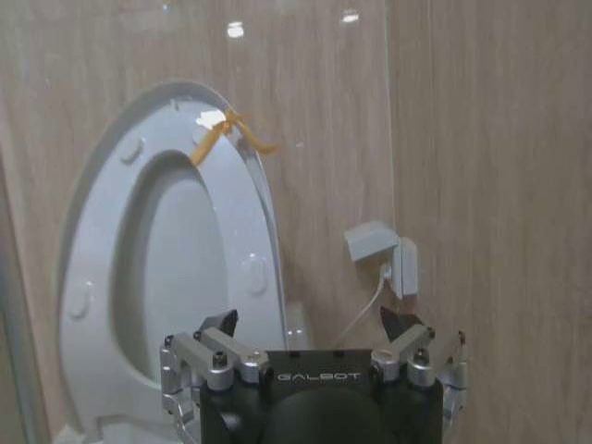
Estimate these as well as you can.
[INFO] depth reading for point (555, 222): 31 cm
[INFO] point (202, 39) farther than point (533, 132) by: 43 cm
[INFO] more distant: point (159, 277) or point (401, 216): point (401, 216)
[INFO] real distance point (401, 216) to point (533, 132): 45 cm
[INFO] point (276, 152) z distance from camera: 81 cm
